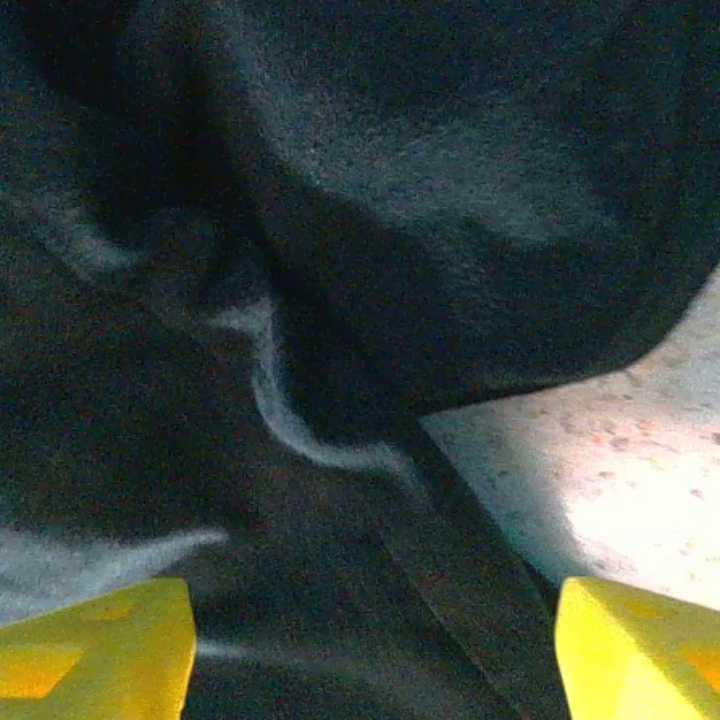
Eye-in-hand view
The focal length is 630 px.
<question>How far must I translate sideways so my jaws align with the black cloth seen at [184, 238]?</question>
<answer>3.3 centimeters left.</answer>
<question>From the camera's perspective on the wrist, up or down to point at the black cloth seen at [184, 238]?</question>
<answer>Up.</answer>
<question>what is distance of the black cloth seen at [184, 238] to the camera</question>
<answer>10.9 centimeters.</answer>
